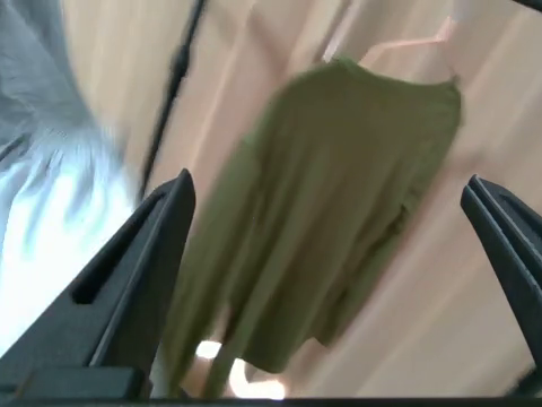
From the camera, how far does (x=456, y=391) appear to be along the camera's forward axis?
2.585ft

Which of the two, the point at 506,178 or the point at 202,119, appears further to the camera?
the point at 202,119

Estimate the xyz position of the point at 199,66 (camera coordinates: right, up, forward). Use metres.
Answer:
(-0.166, 0.324, 0.889)

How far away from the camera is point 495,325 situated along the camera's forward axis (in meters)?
0.696

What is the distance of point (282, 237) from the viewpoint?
0.509 m

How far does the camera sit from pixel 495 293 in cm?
67.8

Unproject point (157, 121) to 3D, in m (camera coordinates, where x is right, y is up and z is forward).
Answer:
(-0.296, 0.217, 1.008)

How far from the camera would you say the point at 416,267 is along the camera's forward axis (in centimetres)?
74.5

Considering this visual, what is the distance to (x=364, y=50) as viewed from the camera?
681 mm

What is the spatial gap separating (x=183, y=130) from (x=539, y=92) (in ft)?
2.596

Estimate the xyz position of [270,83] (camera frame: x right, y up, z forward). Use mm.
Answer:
(2, 256, 789)

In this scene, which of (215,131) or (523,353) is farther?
(215,131)

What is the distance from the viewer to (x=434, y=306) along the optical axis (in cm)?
75.0

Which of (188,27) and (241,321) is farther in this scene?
(188,27)

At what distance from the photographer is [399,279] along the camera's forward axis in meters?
0.775

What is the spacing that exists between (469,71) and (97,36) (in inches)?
37.99

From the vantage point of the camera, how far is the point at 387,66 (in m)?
0.652

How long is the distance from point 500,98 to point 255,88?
480 millimetres

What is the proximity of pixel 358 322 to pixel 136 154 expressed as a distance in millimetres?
787

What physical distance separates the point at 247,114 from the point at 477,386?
0.787 meters

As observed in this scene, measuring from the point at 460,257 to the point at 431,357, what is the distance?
0.262 m
